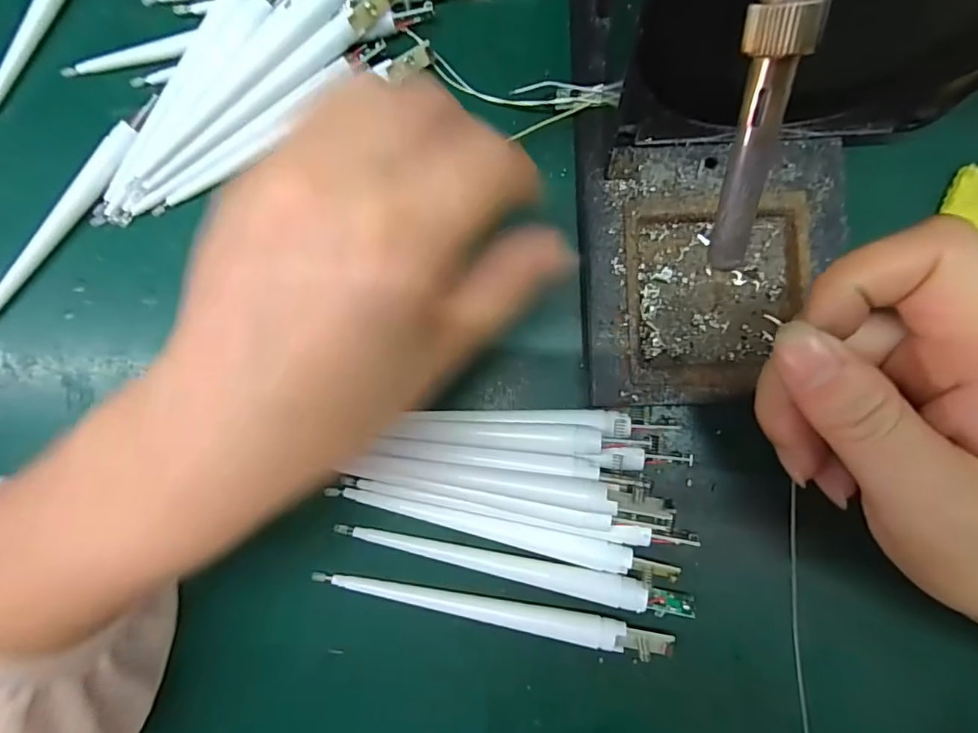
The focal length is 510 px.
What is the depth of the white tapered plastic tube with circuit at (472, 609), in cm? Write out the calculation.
Endpoints: (311, 573), (673, 648)
Real size ≈ 14.7 cm
Apparent size = √((673 − 311)² + (648 − 573)²) = 370 px
Depth = focal length × real size / apparent size = 510 × 14.7 / 370 = 20.3 cm
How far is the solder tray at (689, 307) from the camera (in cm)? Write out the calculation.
Endpoints: (711, 145), (711, 402)
Real size ≈ 10.4 cm
Apparent size = 402 − 145 = 257 px
Depth = focal length × real size / apparent size = 510 × 10.4 / 257 = 20.6 cm
